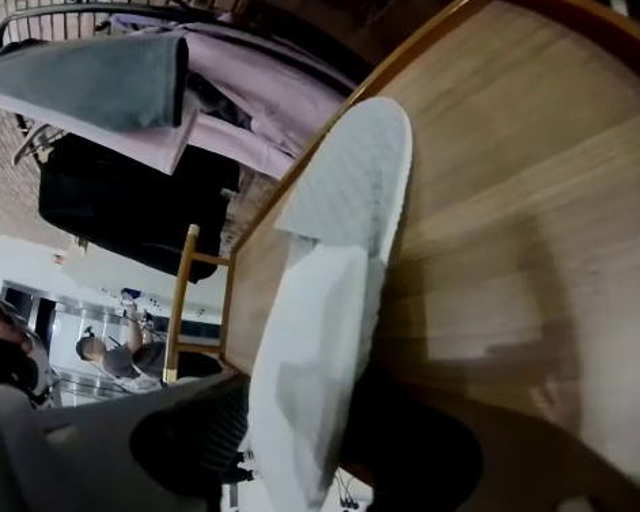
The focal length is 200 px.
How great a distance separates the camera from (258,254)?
1.158 ft

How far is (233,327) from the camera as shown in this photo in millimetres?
405

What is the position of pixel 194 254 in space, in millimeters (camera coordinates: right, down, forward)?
(-314, -8, 467)

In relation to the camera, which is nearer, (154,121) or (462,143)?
(462,143)

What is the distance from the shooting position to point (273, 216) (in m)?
0.323

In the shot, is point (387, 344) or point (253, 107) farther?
point (253, 107)

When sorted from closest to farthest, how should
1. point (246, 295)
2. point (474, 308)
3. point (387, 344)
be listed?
point (474, 308)
point (387, 344)
point (246, 295)

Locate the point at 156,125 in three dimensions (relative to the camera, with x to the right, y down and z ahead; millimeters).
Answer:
(-202, -173, 196)

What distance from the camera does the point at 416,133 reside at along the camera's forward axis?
115 millimetres

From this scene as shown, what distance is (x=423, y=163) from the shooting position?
108 millimetres

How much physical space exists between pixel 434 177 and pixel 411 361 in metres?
0.096

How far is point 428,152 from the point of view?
0.349 feet

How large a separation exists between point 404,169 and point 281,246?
0.195 m

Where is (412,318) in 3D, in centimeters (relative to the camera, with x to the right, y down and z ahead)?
(4.6, 3.0, 9.6)

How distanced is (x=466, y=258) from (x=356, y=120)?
0.138 metres

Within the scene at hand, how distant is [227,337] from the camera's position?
0.426 meters

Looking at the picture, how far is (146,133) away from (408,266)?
0.357m

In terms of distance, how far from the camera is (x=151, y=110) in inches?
6.97

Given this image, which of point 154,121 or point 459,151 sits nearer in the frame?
point 459,151

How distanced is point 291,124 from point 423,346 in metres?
0.342

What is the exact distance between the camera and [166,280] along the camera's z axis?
1.386m

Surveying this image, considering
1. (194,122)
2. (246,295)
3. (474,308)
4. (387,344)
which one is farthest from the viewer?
(246,295)
